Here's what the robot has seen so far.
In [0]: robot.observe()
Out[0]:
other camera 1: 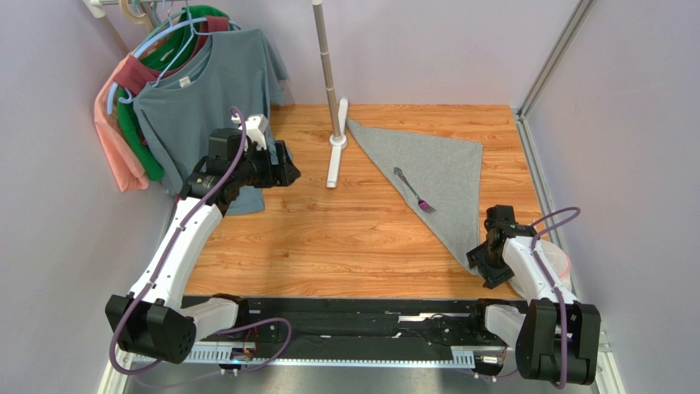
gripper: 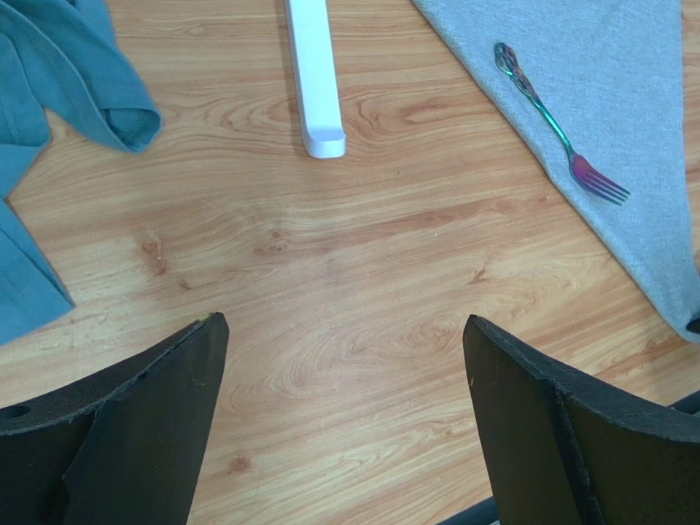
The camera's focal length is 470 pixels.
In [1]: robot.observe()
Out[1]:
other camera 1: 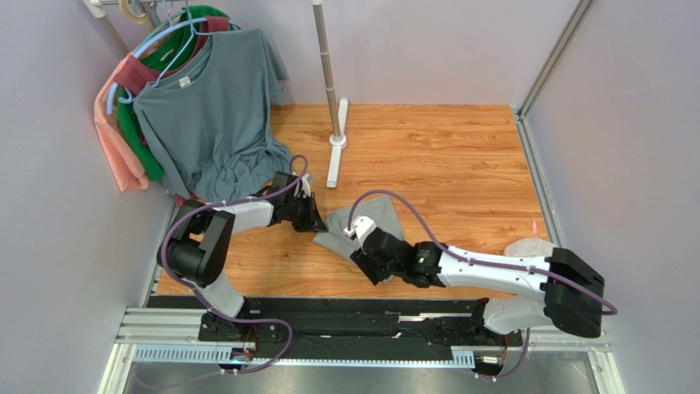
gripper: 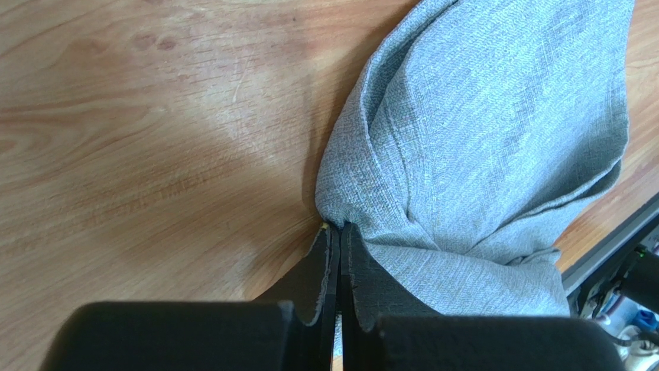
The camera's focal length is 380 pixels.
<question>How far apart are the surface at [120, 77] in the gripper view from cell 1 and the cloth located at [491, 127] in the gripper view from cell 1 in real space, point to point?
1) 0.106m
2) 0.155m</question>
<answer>2) 0.155m</answer>
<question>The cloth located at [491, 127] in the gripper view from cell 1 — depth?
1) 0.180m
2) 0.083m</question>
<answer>1) 0.180m</answer>
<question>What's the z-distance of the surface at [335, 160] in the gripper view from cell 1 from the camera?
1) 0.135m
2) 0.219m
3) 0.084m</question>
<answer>1) 0.135m</answer>
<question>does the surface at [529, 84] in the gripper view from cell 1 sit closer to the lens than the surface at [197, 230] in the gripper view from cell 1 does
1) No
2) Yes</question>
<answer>1) No</answer>
